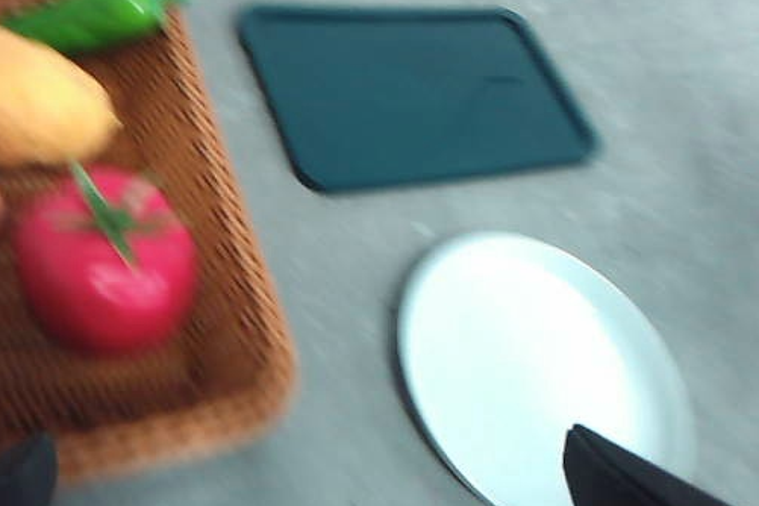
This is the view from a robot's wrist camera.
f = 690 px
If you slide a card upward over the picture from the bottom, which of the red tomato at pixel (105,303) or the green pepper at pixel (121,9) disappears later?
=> the green pepper
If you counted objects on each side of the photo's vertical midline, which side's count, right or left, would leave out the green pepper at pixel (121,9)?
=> right
